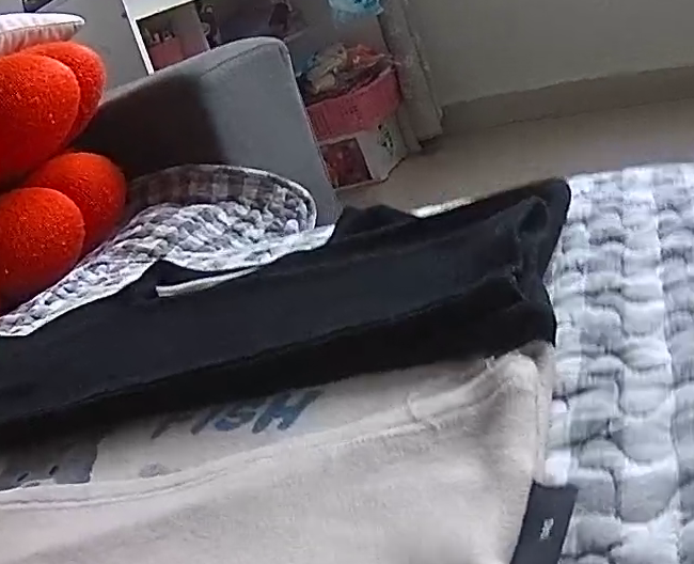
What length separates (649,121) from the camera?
1970mm

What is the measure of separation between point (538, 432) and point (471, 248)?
0.501 ft

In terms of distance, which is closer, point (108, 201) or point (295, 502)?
point (295, 502)

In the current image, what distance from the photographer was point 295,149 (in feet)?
3.217

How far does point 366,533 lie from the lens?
0.189 m

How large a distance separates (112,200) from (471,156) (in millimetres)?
1435

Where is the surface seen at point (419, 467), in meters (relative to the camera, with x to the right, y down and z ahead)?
(0.021, 0.054, 0.229)

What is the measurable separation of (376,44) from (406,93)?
17.3cm

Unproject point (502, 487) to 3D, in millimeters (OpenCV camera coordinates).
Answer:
(41, 54, 203)

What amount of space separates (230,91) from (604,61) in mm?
1581

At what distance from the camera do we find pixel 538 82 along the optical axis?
2256mm

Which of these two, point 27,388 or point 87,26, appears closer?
point 27,388

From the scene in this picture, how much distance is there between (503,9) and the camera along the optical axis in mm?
2201

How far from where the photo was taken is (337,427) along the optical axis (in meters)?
0.299

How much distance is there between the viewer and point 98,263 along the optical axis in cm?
74.1

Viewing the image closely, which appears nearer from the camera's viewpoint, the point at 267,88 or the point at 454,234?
the point at 454,234

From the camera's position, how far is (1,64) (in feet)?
2.464

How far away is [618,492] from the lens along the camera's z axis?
0.216 m

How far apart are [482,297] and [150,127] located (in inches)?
26.72

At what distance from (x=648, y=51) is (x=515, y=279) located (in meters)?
2.039

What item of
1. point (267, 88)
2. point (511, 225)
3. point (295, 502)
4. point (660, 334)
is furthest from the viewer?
point (267, 88)

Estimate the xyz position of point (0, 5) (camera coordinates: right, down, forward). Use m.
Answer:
(-0.744, -0.600, 1.497)

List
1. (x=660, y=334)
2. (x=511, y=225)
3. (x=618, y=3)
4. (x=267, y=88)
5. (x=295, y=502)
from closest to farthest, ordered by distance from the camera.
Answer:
1. (x=295, y=502)
2. (x=660, y=334)
3. (x=511, y=225)
4. (x=267, y=88)
5. (x=618, y=3)
